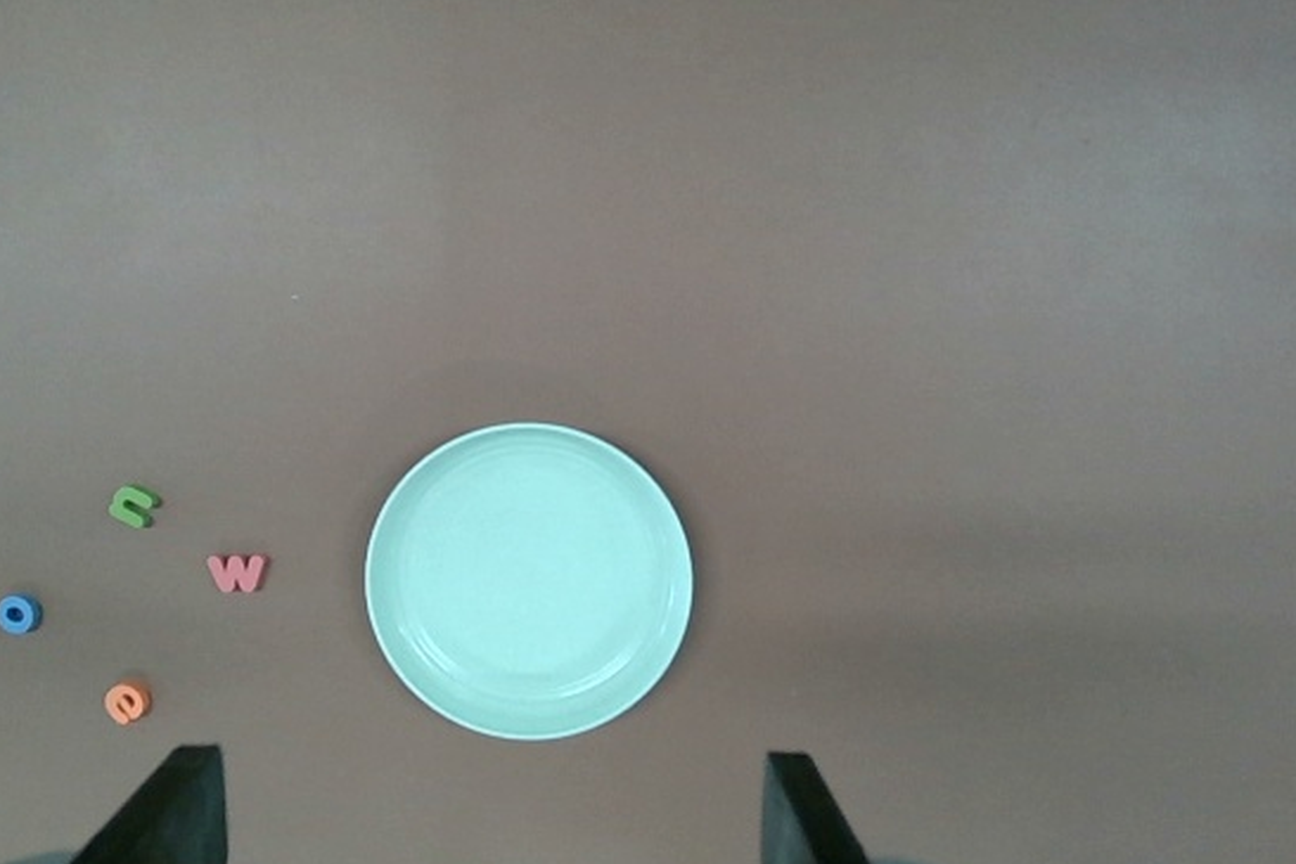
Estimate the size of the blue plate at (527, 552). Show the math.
Physical size ≈ 19.7 cm
Edge pixels: (366, 582), (690, 582)
Size in pixels = 690 − 366 = 324 px
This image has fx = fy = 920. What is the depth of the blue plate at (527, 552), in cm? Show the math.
Depth = focal length × physical size / size in pixels = 920 × 19.7 / 324 = 55.9 cm
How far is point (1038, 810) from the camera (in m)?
0.579
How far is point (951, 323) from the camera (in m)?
0.542
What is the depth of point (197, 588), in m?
0.590
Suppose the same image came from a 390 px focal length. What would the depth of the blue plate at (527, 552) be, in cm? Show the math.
Depth = focal length × physical size / size in pixels = 390 × 19.7 / 324 = 23.7 cm
